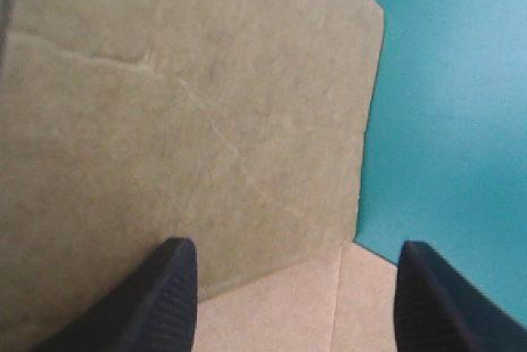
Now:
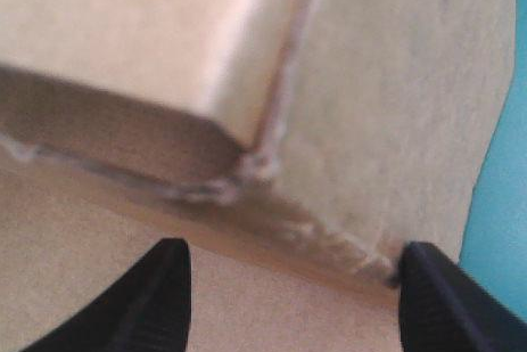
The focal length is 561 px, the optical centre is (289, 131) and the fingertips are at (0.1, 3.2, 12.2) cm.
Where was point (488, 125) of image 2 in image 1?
[363, 81]
